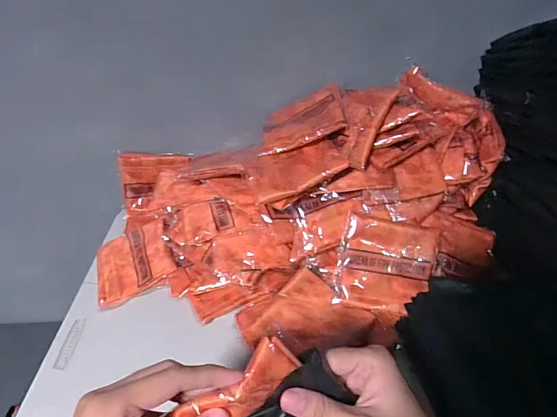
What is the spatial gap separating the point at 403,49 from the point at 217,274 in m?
0.601

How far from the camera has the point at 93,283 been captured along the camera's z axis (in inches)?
24.08

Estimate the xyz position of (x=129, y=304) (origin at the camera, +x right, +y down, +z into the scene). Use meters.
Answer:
(-0.214, 0.139, 0.566)

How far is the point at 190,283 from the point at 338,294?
0.210 metres

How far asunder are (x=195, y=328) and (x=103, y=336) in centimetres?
12.7

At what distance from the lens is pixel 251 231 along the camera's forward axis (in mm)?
564

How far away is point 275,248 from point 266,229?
31mm

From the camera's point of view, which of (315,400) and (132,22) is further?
(132,22)

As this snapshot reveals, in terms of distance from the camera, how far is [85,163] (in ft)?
3.787

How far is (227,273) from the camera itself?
21.32 inches

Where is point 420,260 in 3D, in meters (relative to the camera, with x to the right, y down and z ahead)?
(0.193, 0.071, 0.531)

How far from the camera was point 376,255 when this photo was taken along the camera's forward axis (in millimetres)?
535

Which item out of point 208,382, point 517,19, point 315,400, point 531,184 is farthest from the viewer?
point 517,19

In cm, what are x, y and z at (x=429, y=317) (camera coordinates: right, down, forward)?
(18.3, 13.2, 47.4)

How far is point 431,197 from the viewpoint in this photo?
56.5cm

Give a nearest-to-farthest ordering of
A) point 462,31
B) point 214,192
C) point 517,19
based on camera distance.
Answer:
point 214,192 → point 517,19 → point 462,31

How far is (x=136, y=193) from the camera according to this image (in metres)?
0.712

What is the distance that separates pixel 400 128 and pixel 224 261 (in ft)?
1.000

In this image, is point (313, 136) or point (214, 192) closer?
point (313, 136)

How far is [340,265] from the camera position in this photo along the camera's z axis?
53.6 cm

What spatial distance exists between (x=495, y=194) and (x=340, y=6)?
511 mm

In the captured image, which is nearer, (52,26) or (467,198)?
(467,198)

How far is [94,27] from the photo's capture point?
104.5 cm
